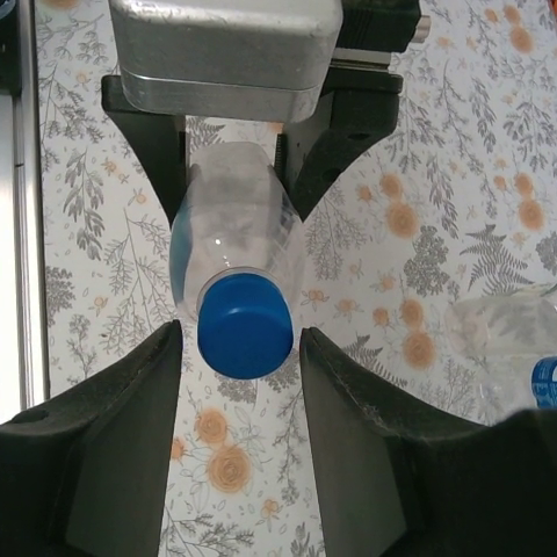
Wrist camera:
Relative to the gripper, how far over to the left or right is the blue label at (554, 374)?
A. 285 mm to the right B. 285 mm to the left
A
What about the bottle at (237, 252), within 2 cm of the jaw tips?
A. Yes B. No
B
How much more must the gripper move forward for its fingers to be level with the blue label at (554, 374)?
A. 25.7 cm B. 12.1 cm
B
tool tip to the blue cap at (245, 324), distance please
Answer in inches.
0.4 in
